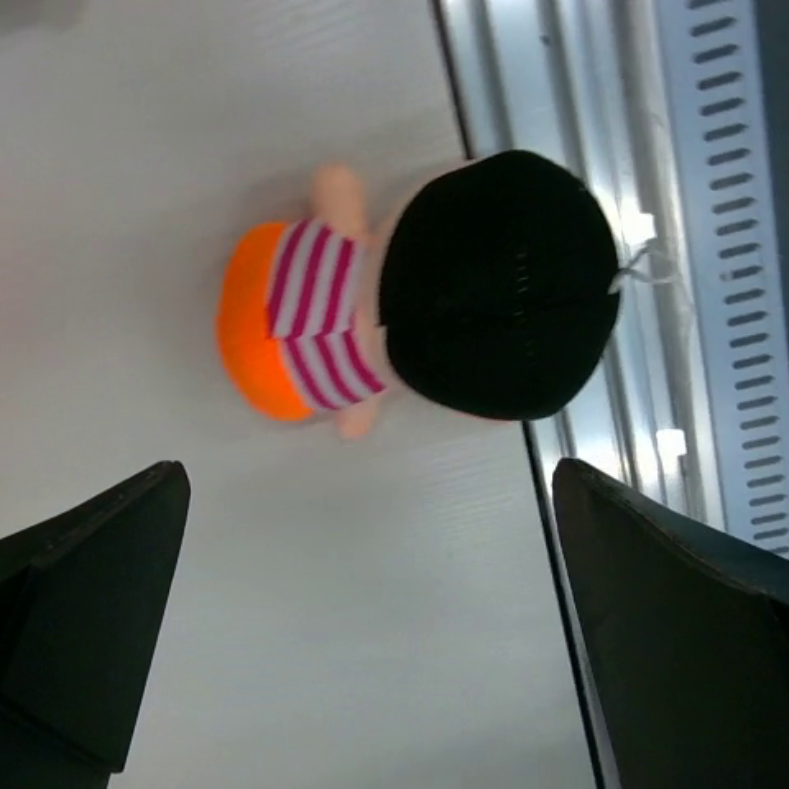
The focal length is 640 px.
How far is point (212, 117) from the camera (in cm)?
30.4
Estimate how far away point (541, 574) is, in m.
0.359
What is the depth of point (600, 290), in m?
0.234
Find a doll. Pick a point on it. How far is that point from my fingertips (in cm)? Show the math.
Where the fingertips would meet: pixel (367, 478), depth: about 14.9 cm
Doll: pixel (477, 303), depth: about 23.8 cm
Forward = object depth - fingertip depth = 23.8 - 14.9 = 8.9 cm
Right of the fingertips: about 4.1 cm
Down from the fingertips: about -5.3 cm
Total distance = sqrt(forward^2 + right^2 + down^2) = sqrt(8.9^2 + 4.1^2 + (-5.3)^2) = 11.1 cm
